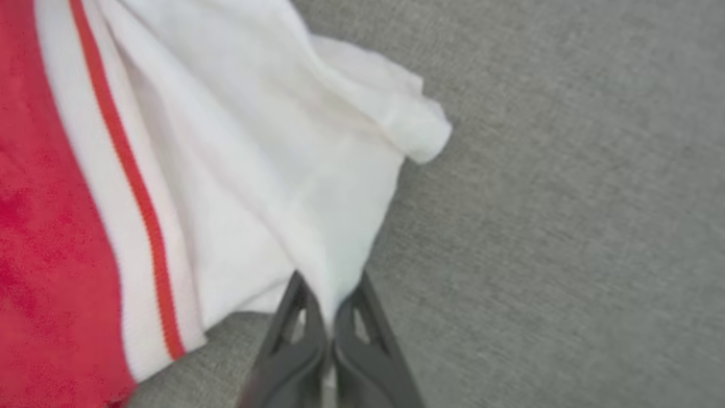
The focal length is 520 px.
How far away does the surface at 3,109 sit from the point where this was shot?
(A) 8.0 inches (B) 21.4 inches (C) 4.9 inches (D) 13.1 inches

C

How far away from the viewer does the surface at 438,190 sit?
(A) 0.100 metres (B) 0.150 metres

B

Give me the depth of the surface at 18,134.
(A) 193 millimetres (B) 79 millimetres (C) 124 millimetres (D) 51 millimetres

C

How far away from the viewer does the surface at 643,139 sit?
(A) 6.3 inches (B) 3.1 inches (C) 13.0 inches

A

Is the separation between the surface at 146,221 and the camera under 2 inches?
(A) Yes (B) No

B

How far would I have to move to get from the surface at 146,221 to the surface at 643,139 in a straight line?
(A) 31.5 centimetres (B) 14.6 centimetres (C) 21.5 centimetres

B

